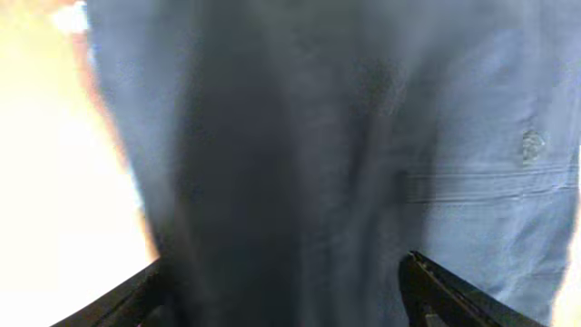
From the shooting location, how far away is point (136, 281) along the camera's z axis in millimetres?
72

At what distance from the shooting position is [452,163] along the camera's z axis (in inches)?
5.72

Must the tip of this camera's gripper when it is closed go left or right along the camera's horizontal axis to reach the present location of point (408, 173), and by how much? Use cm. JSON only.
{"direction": "right", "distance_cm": 5.7}

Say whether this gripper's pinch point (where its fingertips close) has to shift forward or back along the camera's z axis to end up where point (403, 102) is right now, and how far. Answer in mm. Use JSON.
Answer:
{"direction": "forward", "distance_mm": 39}

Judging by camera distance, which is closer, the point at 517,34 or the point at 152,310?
the point at 152,310

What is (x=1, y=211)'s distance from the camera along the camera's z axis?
115mm

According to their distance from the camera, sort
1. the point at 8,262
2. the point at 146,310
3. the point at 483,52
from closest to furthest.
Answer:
the point at 146,310
the point at 8,262
the point at 483,52

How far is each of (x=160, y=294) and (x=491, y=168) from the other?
15.8 cm

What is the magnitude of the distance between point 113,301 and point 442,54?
15.0 centimetres

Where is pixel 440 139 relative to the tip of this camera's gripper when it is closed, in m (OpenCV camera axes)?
(0.073, -0.046, 0.048)

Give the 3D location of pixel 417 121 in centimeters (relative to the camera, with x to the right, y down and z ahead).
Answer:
(5.8, -2.0, 13.8)

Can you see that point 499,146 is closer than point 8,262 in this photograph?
No

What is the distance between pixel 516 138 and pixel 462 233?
5.7cm

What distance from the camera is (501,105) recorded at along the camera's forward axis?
14.6cm

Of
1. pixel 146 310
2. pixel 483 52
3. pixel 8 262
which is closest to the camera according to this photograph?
pixel 146 310

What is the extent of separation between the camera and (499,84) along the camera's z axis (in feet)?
0.47

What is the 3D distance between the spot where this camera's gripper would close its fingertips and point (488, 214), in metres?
0.12

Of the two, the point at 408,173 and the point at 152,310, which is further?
the point at 408,173

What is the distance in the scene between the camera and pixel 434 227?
14.9 cm

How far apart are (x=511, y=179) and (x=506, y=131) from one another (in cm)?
2.6

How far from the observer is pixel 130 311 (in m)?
0.07

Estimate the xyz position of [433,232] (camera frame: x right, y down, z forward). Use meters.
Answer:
(0.072, 0.035, 0.149)

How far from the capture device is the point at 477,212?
15.1cm

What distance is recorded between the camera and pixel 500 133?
0.488 ft

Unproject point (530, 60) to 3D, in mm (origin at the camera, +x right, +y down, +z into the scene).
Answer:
(118, -51, 145)

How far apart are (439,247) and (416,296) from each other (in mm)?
77
